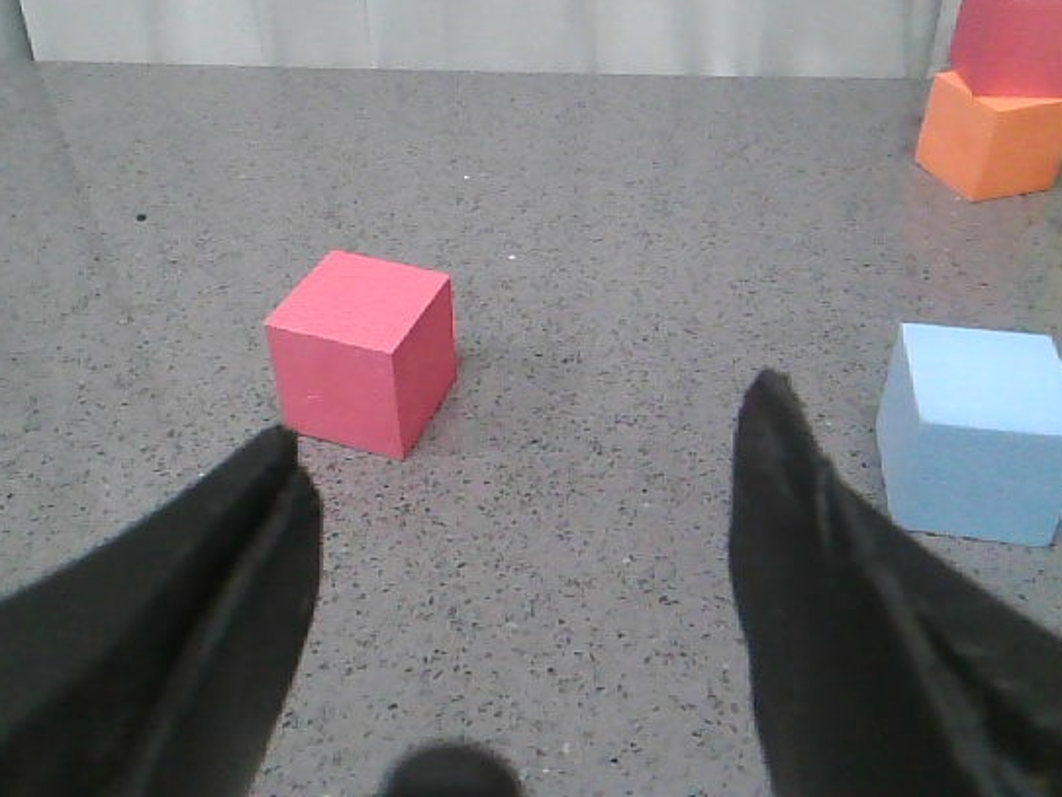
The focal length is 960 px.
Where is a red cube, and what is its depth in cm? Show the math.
Pixel: (361, 337)
Edge pixels: (340, 441), (380, 261)
Apparent span = sqrt((380 - 340)^2 + (441 - 261)^2) = 184 px
Physical span: about 8.2 cm
Depth = focal length * physical span / apparent span = 960 * 8.2 / 184 = 42.8 cm
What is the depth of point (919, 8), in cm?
73.1
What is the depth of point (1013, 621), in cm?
7.6
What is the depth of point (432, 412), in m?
0.441
